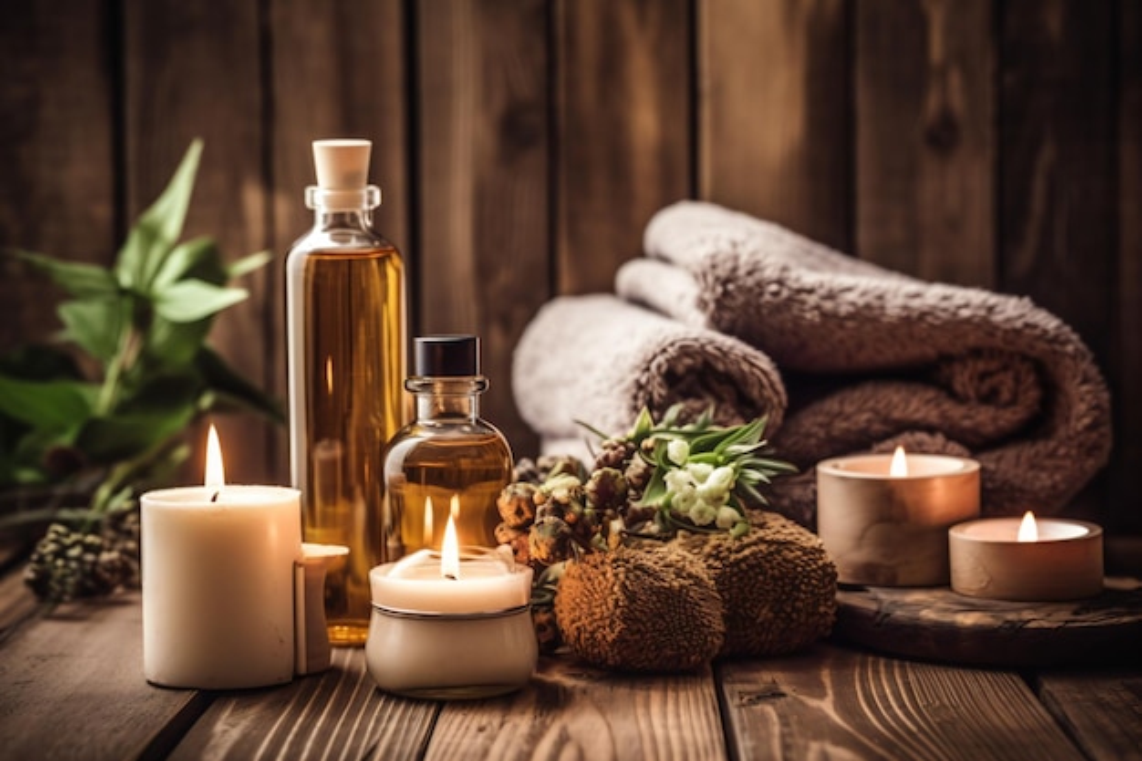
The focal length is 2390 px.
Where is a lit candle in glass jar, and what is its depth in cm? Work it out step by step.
Location: (451, 623)
Edge pixels: (369, 630), (529, 617)
Size in pixels = √((529 − 369)² + (630 − 617)²) = 161 px
Physical size ≈ 6.6 cm
Depth = focal length × physical size ÷ size in pixels = 2390 × 6.6 ÷ 161 = 98.0 cm
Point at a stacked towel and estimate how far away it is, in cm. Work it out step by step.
Location: (883, 358)
Edge pixels: (646, 252), (1106, 453)
Size in pixels = √((1106 − 646)² + (453 − 252)²) = 502 px
Physical size ≈ 24.6 cm
Depth = focal length × physical size ÷ size in pixels = 2390 × 24.6 ÷ 502 = 117.1 cm
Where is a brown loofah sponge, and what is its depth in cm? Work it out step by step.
Location: (641, 610)
Edge pixels: (555, 599), (721, 621)
Size in pixels = √((721 − 555)² + (621 − 599)²) = 167 px
Physical size ≈ 7.1 cm
Depth = focal length × physical size ÷ size in pixels = 2390 × 7.1 ÷ 167 = 101.6 cm
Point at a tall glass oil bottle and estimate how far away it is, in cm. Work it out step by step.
Location: (345, 375)
Edge pixels: (342, 141), (345, 641)
Size in pixels = √((345 − 342)² + (641 − 141)²) = 500 px
Physical size ≈ 22.2 cm
Depth = focal length × physical size ÷ size in pixels = 2390 × 22.2 ÷ 500 = 106.1 cm
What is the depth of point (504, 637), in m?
0.981
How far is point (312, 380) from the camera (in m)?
1.062
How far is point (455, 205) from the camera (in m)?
1.434
